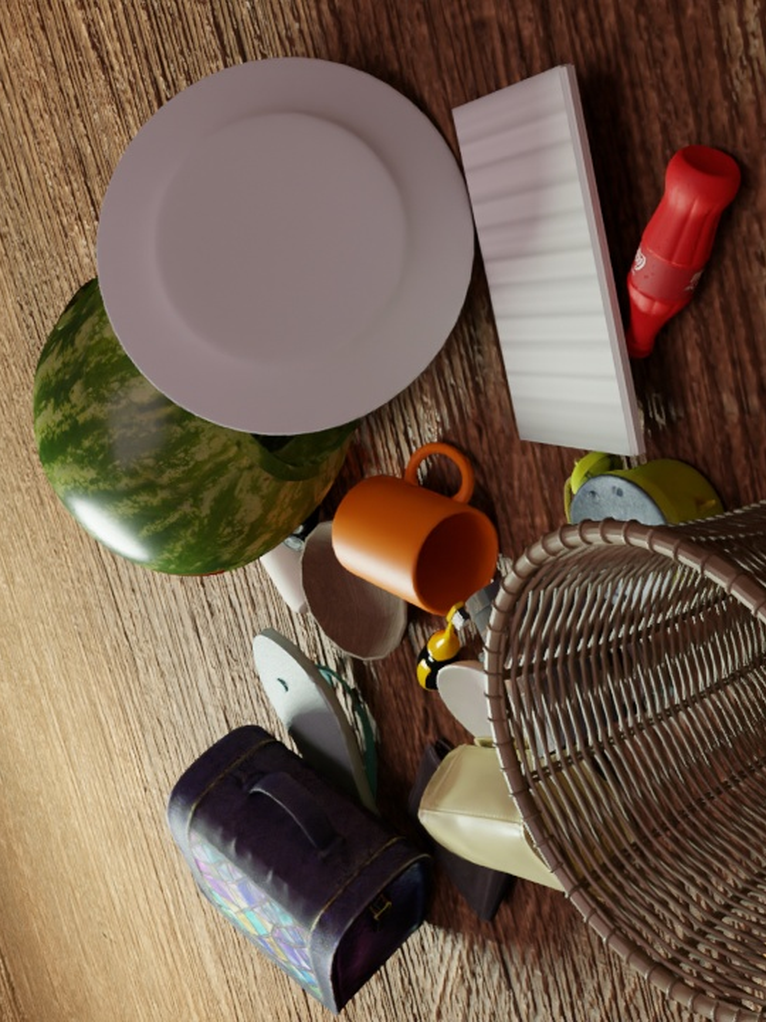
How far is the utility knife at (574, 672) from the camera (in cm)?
87.8
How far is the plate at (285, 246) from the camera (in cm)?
81.9
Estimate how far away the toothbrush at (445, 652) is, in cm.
93.4
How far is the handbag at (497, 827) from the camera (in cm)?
90.4
